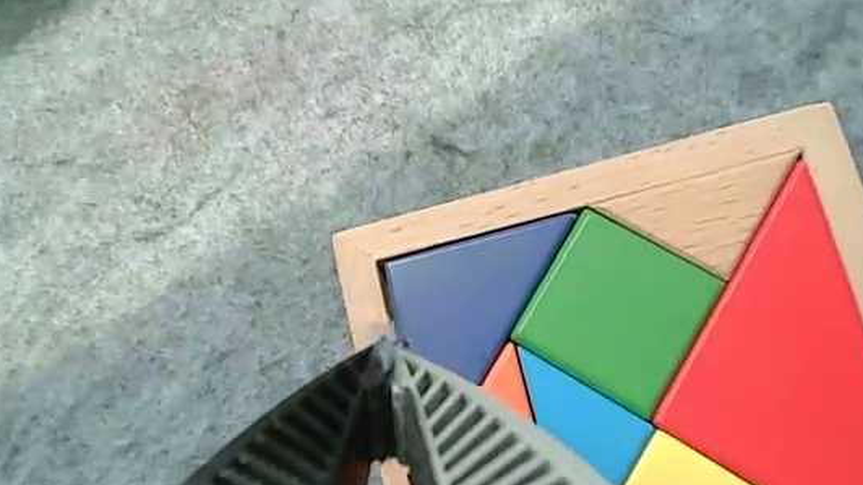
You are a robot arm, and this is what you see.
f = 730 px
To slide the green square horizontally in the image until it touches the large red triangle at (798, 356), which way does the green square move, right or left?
Right.

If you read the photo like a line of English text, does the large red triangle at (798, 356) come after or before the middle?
After.

